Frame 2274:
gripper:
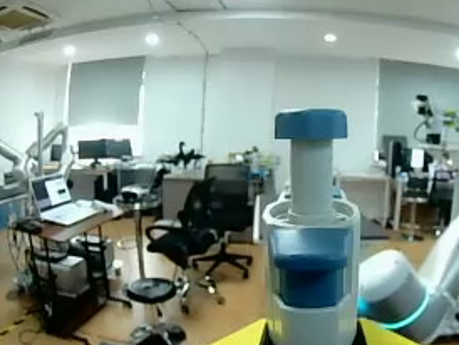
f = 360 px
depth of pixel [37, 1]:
9.8 feet
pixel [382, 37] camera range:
12.5 feet
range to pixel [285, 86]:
16.8 feet
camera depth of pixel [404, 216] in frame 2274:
15.1 feet
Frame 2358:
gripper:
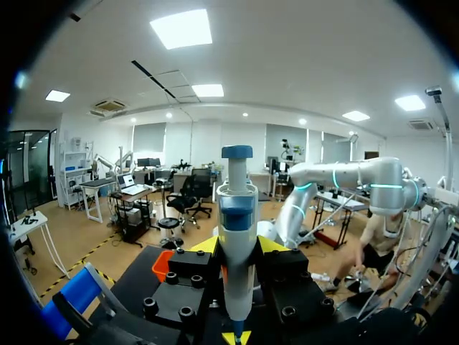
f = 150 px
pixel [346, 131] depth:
14.2 feet
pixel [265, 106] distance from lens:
11.4 feet
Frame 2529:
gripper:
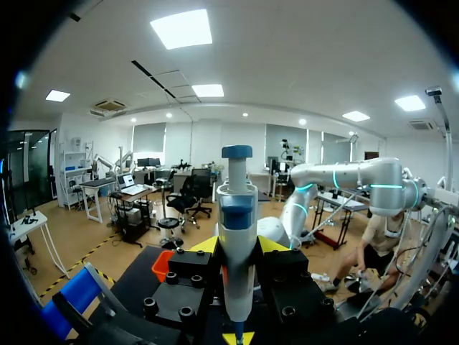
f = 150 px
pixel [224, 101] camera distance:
11.1 feet
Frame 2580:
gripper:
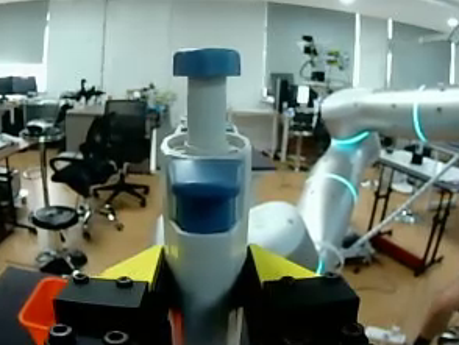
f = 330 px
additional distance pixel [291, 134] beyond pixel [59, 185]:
5.8 feet
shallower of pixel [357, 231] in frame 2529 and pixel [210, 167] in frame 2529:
pixel [357, 231] in frame 2529
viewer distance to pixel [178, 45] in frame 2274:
16.2 feet
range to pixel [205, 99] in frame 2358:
10.8 feet
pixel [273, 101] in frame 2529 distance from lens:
10.6 feet
